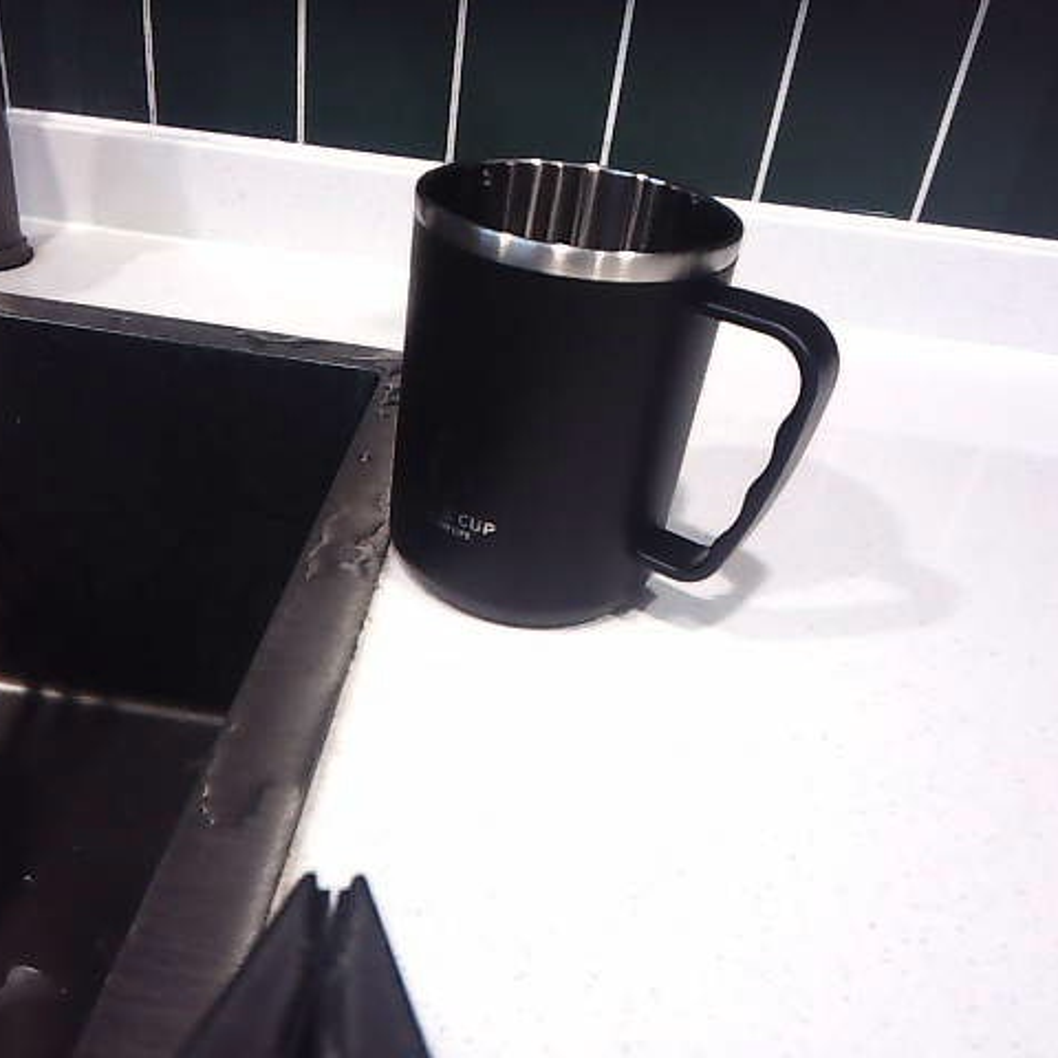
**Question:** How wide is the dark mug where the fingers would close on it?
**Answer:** 4.2 inches

